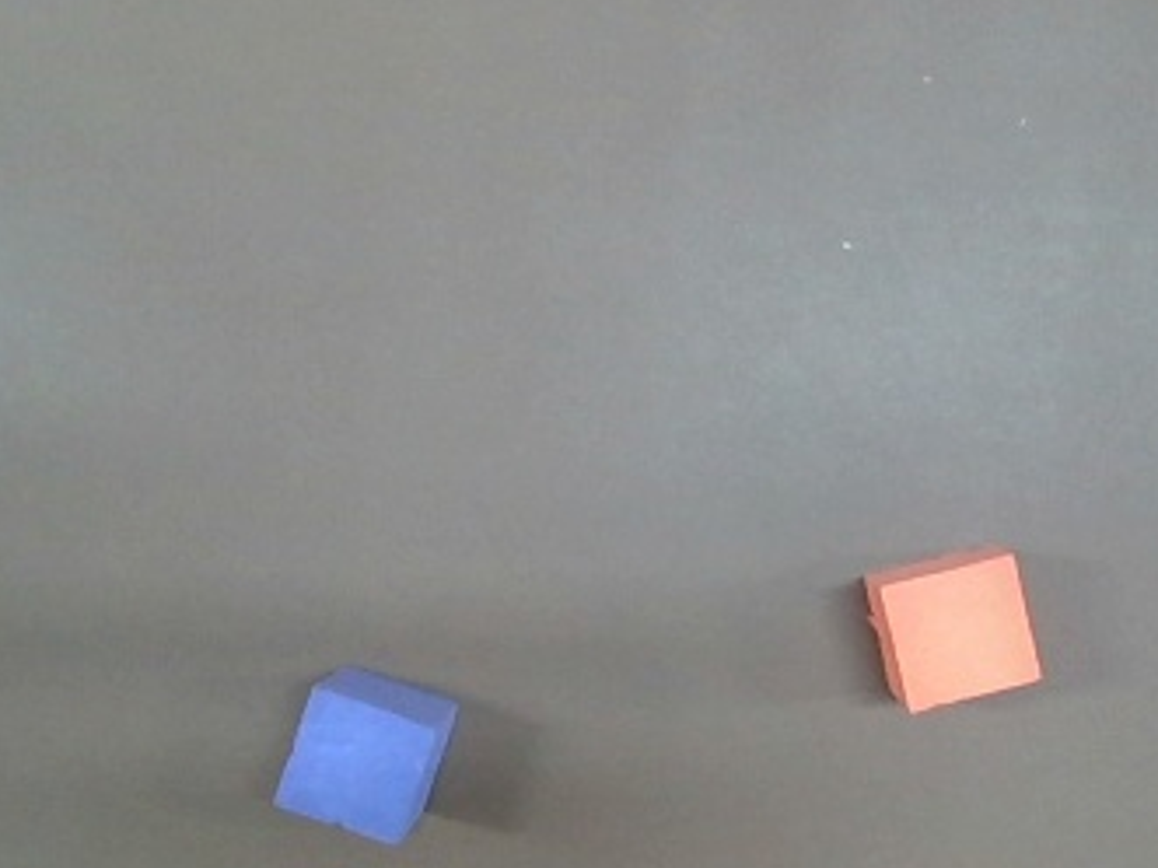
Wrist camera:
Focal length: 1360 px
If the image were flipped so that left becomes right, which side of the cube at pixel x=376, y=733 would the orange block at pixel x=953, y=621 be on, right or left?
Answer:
left
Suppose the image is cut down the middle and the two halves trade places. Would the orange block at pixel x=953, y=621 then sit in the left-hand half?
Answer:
yes
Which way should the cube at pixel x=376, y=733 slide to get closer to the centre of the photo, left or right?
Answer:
right
